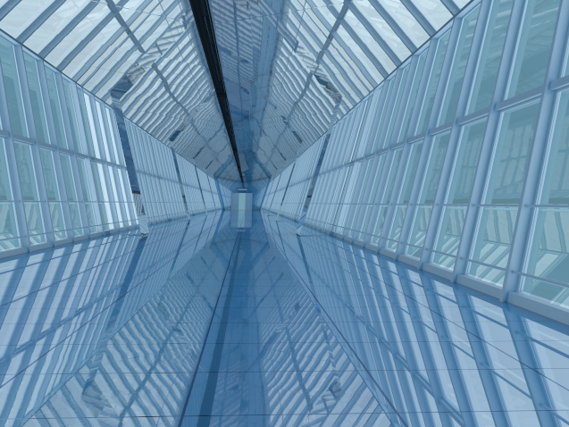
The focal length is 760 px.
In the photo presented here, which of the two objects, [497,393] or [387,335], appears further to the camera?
[387,335]

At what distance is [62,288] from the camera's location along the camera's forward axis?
377 inches

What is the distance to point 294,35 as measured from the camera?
44.3 ft

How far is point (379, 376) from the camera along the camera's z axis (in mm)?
4903

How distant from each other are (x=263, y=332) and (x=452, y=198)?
19.3m

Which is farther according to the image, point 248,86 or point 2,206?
point 2,206

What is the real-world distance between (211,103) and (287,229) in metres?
9.89

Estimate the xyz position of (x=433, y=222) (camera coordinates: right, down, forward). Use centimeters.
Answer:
(232, 14, 1242)

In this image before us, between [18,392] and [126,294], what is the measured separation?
446cm

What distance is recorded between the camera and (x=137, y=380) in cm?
480

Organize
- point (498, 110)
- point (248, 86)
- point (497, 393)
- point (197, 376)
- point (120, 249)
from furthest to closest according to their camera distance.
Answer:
point (248, 86)
point (120, 249)
point (498, 110)
point (197, 376)
point (497, 393)

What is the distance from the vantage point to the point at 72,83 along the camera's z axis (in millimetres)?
23951

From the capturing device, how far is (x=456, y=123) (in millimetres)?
12417

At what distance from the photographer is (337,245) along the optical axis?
63.3ft

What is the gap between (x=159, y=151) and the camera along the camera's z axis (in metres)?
43.6

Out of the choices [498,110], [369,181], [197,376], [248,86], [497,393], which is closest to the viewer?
[497,393]

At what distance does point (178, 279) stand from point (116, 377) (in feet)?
19.1

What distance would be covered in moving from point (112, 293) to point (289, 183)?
35029 millimetres

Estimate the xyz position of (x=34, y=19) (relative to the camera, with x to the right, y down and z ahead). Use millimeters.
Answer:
(-4745, -3523, 14143)

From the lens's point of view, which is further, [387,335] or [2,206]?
[2,206]

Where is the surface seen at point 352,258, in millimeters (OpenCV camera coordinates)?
(1231, 754, 14702)

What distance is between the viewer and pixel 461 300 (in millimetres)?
8505

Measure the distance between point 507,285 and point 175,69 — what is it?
404 inches
